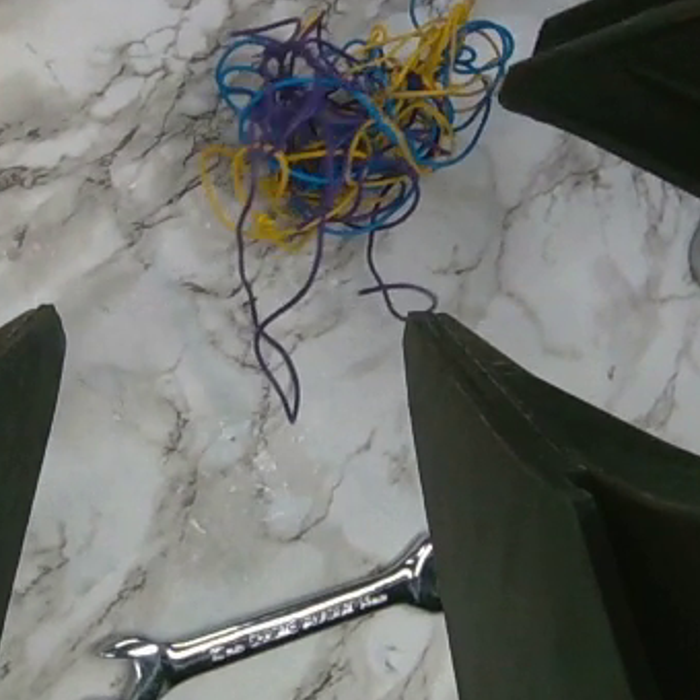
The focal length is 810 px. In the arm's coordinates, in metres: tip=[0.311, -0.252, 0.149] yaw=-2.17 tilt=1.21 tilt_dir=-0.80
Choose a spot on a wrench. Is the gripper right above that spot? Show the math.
Wrench: pixel (406, 583)
Where the gripper would land: (66, 392)
Gap right in the image ≈ 0.132 m
Gap up in the image ≈ -0.066 m
Image right, in the arm's axes = (cos(yaw), sin(yaw)) = (cos(-2.17), sin(-2.17)) = (-0.564, -0.826)
Image up, in the arm's axes = (-sin(yaw), cos(yaw)) = (0.826, -0.564)
Move = gap right * image right + gap up * image up = 0.132 * (-0.564, -0.826) + (-0.066) * (0.826, -0.564) = (-0.129, -0.072) m
Target = tip + move = (0.311, -0.252) + (-0.129, -0.072) = (0.182, -0.324) m
Distance to move = sqrt((-0.129)^2 + (-0.072)^2) = 0.148 m
Lined up (within 0.02 m)? 0.148 >= 0.02, so no
